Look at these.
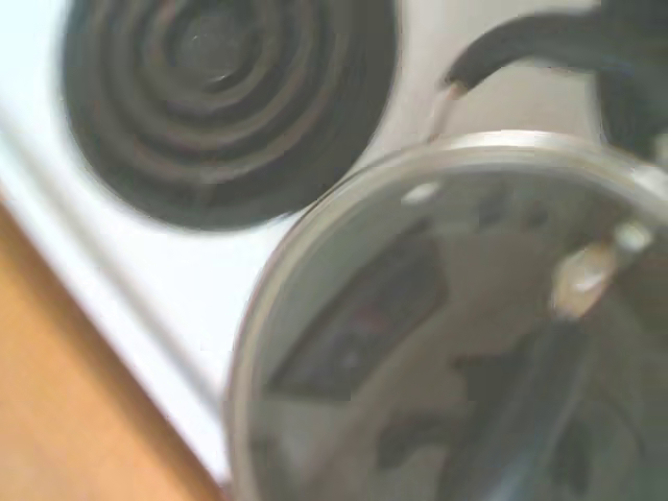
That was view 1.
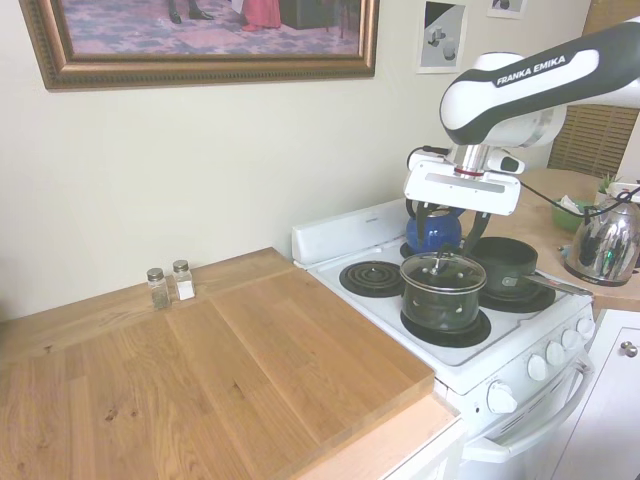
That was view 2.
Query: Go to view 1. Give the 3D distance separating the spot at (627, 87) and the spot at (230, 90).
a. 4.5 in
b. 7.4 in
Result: b
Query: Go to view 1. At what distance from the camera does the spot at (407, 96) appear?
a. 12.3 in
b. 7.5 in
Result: a
